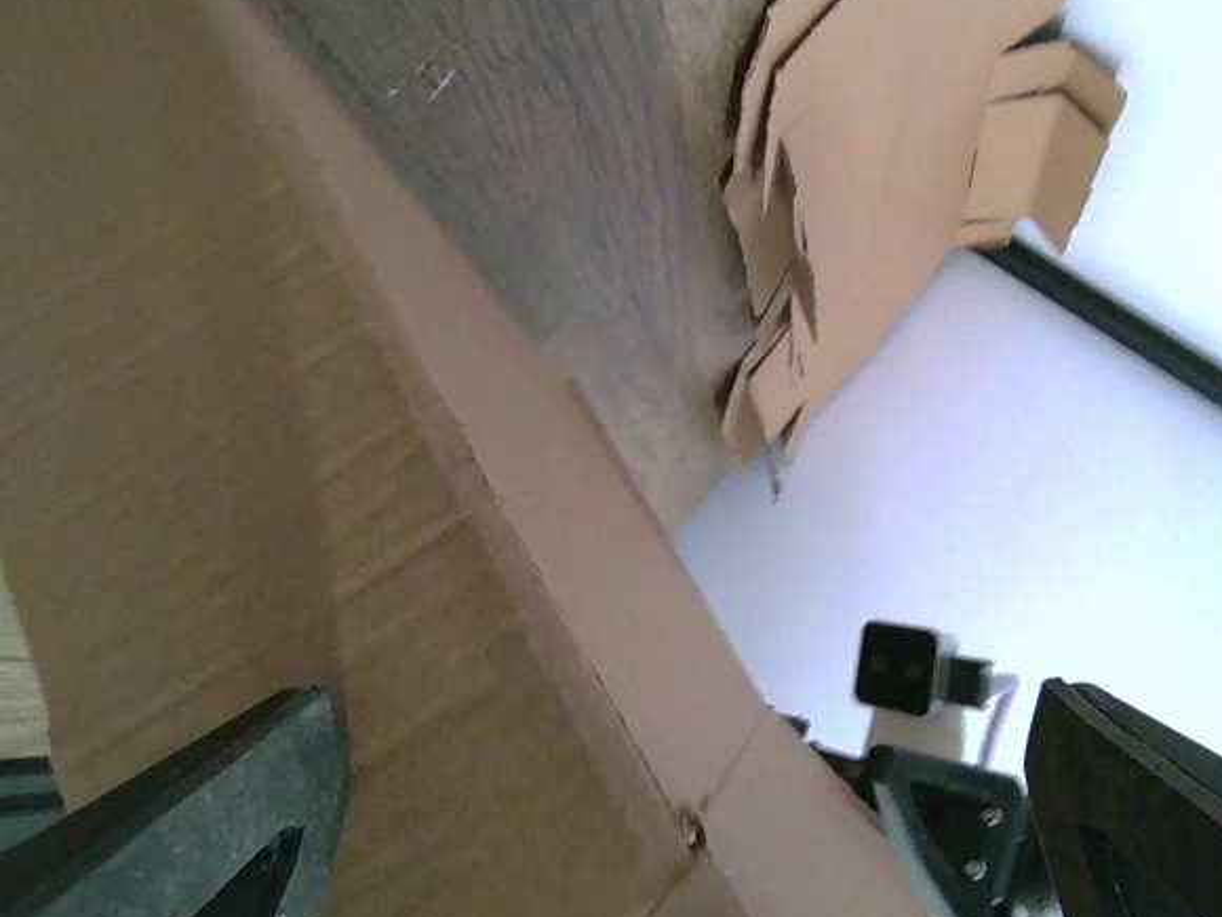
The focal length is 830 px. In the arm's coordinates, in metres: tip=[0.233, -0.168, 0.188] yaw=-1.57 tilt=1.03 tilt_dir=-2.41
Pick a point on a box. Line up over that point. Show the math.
Box: at (298, 464)
Spot straight below the gripper: (589, 641)
Offset right in the image: about -0.010 m
Offset up in the image: about 0.006 m
Image right, in the arm's axes = (cos(yaw), sin(yaw)) = (cos(-1.57), sin(-1.57)) = (0.001, -1.000)
Image up, in the arm's axes = (-sin(yaw), cos(yaw)) = (1.000, 0.001)
Move = offset right * image right + offset up * image up = -0.010 * (0.001, -1.000) + 0.006 * (1.000, 0.001) = (0.006, 0.010) m
Goal = tip + move = (0.233, -0.168) + (0.006, 0.010) = (0.239, -0.158) m
Length of the move = sqrt(0.006^2 + 0.010^2) = 0.012 m
Lined up already (within 0.02 m)? 0.012 < 0.02, so yes
